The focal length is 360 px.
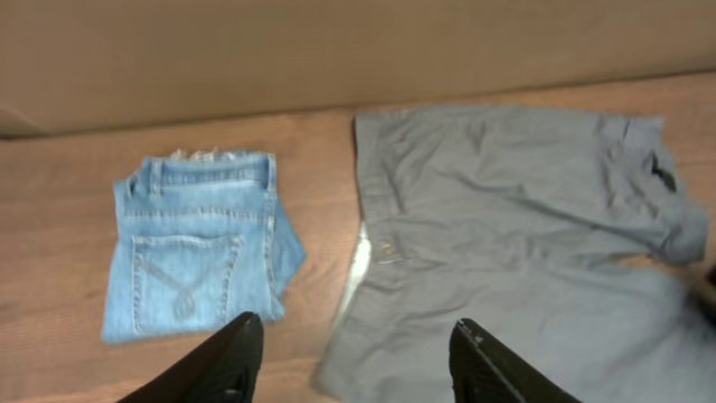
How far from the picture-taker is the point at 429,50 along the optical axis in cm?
49.5

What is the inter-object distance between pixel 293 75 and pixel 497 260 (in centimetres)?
39.6

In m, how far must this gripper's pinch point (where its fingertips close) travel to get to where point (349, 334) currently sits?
0.42

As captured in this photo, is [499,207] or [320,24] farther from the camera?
[499,207]

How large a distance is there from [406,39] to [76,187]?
0.53 m

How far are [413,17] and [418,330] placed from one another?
40.0 cm

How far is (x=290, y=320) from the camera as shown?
490mm

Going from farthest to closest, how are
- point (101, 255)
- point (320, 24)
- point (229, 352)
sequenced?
1. point (101, 255)
2. point (320, 24)
3. point (229, 352)

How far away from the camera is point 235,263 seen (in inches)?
18.51

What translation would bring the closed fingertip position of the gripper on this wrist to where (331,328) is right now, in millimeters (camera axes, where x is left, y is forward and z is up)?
(37, 394, -136)

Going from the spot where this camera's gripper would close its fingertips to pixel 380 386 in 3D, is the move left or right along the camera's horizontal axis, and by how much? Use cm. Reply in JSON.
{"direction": "right", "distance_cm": 2.8}

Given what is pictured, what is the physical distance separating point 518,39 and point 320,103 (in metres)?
0.30

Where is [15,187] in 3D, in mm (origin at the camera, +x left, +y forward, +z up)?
(514, 536, 22)

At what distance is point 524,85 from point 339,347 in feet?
1.73

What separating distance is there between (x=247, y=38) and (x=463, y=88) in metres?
0.36

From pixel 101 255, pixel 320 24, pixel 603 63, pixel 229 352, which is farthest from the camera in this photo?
pixel 603 63

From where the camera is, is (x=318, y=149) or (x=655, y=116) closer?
(x=318, y=149)

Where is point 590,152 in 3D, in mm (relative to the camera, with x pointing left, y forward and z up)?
(-385, 603, 83)

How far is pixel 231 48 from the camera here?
0.44m

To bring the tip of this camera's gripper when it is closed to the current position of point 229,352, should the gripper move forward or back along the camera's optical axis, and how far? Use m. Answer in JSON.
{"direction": "back", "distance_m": 0.023}

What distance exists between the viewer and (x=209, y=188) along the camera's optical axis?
482 millimetres

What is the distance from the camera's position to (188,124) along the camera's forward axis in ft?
1.92

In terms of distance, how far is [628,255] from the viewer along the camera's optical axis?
1.798 ft

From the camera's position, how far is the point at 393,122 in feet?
1.99

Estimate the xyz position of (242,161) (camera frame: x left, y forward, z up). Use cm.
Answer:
(16.0, 49.4, 5.5)

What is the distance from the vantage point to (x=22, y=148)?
22.01 inches

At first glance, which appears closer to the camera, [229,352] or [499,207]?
[229,352]
